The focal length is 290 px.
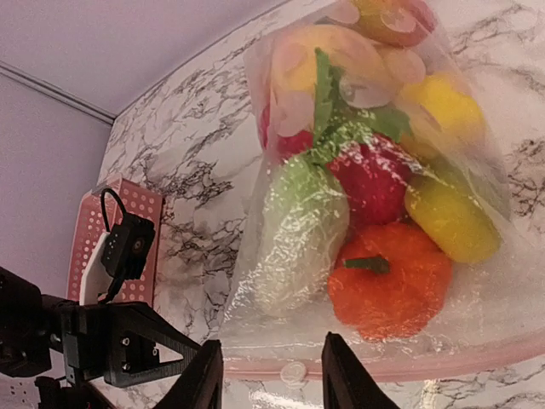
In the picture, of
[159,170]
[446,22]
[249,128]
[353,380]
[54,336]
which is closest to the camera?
[353,380]

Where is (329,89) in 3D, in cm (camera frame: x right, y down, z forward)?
(3.4, -6.0, 14.6)

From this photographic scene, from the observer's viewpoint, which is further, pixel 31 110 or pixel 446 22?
pixel 31 110

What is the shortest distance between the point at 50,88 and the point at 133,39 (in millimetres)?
380

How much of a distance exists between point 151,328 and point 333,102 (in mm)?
197

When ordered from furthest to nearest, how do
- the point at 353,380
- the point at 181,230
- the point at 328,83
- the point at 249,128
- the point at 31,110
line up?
the point at 31,110, the point at 181,230, the point at 249,128, the point at 328,83, the point at 353,380

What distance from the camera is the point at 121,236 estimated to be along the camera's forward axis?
212 millimetres

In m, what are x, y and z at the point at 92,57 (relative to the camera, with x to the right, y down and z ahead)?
(-0.431, -0.358, 0.579)

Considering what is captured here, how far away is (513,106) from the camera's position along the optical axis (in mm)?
178

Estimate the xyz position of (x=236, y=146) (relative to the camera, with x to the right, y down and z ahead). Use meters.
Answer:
(-0.039, -0.072, 0.377)

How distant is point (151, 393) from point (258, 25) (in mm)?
616

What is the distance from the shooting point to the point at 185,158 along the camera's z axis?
1.470 feet

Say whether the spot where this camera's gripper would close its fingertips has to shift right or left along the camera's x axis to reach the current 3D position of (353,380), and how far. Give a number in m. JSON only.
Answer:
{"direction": "right", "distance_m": 0.021}

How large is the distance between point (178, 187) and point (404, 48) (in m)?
0.364

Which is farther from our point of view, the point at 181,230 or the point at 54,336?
the point at 181,230

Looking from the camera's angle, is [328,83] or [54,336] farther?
[54,336]

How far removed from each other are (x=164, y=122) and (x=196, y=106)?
9.9cm

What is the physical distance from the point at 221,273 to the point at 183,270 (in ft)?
0.247

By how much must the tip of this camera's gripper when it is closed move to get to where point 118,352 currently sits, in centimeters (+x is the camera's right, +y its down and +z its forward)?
(-11.6, 6.5, 9.3)

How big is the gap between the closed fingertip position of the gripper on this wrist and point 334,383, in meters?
0.026

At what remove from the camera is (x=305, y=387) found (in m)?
0.229

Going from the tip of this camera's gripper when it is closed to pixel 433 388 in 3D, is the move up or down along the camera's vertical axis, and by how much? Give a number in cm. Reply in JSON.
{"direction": "down", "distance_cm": 8.9}

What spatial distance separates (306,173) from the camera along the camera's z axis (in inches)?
5.88

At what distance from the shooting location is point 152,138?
0.554 meters

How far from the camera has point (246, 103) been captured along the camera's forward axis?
0.391m

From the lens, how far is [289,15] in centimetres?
39.8

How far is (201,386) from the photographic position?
0.065 m
